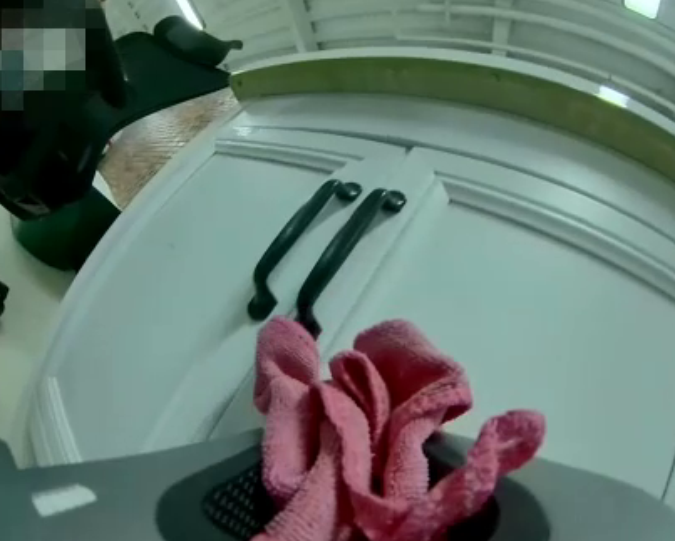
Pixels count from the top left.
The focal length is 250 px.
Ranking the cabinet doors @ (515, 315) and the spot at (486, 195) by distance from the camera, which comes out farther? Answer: spot at (486, 195)
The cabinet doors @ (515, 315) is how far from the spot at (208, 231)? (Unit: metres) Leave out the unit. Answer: 0.24
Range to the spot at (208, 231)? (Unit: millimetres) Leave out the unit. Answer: 220
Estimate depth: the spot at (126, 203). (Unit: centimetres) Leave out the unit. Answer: 148
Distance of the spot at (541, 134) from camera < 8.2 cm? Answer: No
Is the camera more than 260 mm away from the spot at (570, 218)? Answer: No
